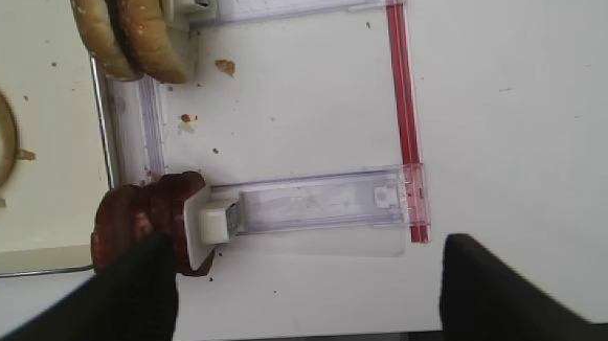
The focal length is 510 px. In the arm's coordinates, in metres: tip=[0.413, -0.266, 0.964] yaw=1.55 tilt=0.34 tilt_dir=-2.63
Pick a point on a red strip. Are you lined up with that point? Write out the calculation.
Red strip: at (407, 136)
Going straight down, the gripper lands at: (364, 156)
Error right in the picture ≈ 0.026 m
Error up in the picture ≈ 0.014 m
Picture right, in the arm's axes = (cos(yaw), sin(yaw)) = (cos(1.55), sin(1.55)) = (0.021, 1.000)
Picture up, in the arm's axes = (-sin(yaw), cos(yaw)) = (-1.000, 0.021)
Move = error right × picture right + error up × picture up = 0.026 × (0.021, 1.000) + 0.014 × (-1.000, 0.021) = (-0.013, 0.026) m
New position = tip + move = (0.413, -0.266) + (-0.013, 0.026) = (0.400, -0.240) m
Length of the move = √((-0.013)² + 0.026²) = 0.029 m
Lined up (within 0.02 m)? 0.029 ≥ 0.02, so no
